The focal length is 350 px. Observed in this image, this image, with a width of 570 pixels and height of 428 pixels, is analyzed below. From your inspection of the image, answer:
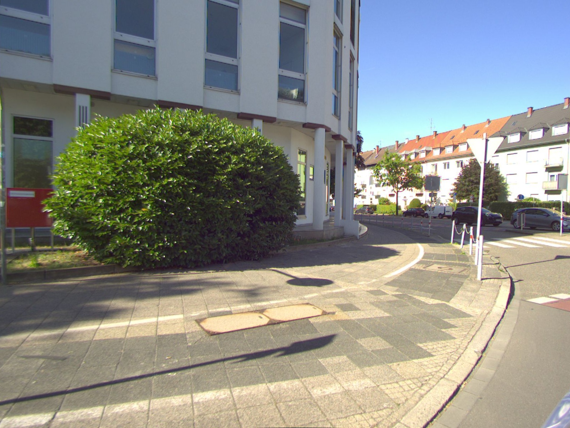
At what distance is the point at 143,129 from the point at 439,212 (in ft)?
161

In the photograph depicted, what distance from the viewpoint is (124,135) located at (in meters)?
6.78

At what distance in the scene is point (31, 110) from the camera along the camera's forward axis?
385 inches

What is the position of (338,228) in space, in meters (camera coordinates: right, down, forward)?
(2.11, 0.56, 13.79)

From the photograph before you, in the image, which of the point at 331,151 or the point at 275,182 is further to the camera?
the point at 331,151

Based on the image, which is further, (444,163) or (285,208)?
(444,163)

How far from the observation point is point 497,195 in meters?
51.6

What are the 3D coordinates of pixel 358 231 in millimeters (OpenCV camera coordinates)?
(3029, 699, 14416)

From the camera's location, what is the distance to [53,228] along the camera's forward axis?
7054mm

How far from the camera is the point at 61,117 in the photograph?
10.1 m

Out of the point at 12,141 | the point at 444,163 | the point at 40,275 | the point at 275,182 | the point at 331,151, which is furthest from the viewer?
the point at 444,163

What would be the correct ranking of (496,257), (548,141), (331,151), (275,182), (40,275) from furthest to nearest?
1. (548,141)
2. (331,151)
3. (496,257)
4. (275,182)
5. (40,275)

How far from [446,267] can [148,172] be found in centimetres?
659

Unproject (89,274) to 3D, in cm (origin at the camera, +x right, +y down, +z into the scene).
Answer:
(-333, 99, 622)

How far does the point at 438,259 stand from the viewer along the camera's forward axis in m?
9.18

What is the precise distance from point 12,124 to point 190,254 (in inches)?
299

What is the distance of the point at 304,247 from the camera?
10465mm

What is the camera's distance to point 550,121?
48.7m

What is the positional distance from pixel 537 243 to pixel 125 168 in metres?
15.5

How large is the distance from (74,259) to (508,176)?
59.4m

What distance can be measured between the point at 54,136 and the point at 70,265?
557 cm

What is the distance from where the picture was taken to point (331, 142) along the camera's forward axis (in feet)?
54.1

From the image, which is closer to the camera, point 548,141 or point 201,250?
point 201,250
